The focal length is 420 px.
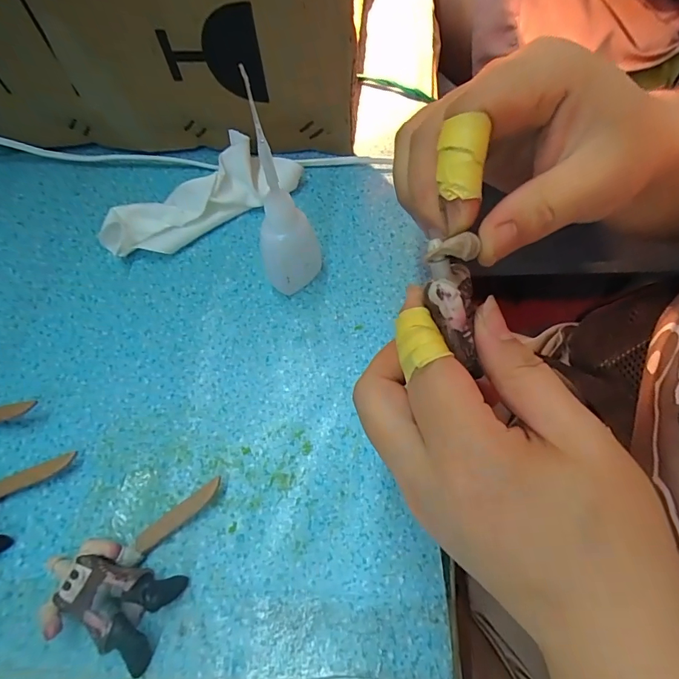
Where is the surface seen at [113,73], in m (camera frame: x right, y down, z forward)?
(-0.140, -0.165, 0.261)

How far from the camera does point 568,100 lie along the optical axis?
14.8 centimetres

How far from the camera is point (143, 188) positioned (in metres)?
0.303

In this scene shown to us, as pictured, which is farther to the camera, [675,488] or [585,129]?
[675,488]

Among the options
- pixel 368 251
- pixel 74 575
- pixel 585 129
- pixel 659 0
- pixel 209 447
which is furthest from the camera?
pixel 659 0

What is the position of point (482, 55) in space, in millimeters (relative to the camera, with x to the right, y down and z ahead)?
(221, -439, 653)

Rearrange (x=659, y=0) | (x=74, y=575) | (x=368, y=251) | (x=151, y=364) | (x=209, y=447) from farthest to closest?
(x=659, y=0) > (x=368, y=251) > (x=151, y=364) > (x=209, y=447) > (x=74, y=575)

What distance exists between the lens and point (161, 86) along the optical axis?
26.6cm

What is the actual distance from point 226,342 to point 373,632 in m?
0.159

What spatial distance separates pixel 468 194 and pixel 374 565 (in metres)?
0.158

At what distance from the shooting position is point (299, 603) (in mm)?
182

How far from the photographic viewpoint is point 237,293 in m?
0.257

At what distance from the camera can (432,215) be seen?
0.526ft

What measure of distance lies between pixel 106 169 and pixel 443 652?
0.359m

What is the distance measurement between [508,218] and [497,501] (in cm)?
9.3

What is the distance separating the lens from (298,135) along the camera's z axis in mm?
296

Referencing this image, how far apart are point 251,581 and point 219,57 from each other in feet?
0.909

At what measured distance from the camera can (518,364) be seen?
14.8 cm

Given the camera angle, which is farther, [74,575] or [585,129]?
[74,575]

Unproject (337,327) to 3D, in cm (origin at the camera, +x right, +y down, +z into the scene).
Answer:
(-0.1, -0.7, 24.4)

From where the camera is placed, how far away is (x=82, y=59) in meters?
0.253

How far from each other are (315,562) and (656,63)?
2.613 feet

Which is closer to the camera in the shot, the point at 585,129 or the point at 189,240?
the point at 585,129
